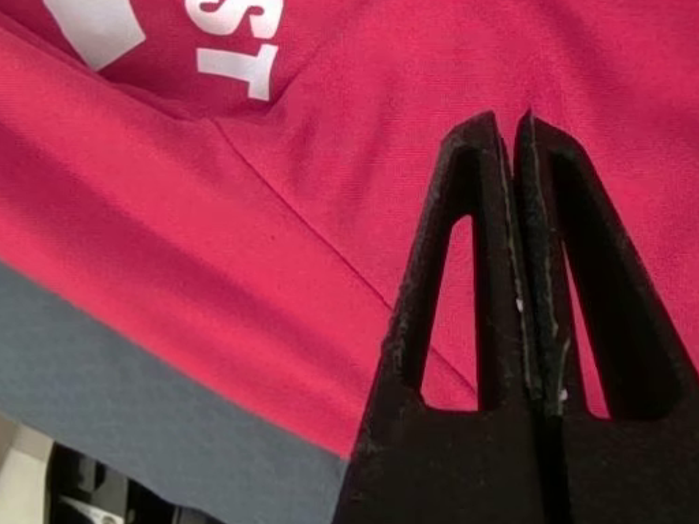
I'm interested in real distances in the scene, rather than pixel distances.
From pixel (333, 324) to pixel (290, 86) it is six centimetres.
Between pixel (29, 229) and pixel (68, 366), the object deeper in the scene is pixel (68, 366).
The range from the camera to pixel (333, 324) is twenty-one centimetres.
